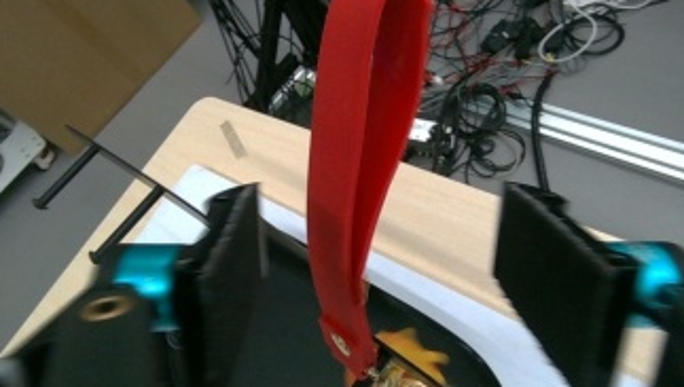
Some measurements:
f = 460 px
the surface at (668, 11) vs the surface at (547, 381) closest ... The surface at (547, 381)
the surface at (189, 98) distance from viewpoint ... 161.8 cm
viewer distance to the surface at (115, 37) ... 159.8 cm
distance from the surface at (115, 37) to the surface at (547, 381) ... 174.1 cm
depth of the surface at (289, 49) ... 138.3 cm
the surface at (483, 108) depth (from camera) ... 113.6 cm
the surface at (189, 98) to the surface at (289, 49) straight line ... 45.7 cm
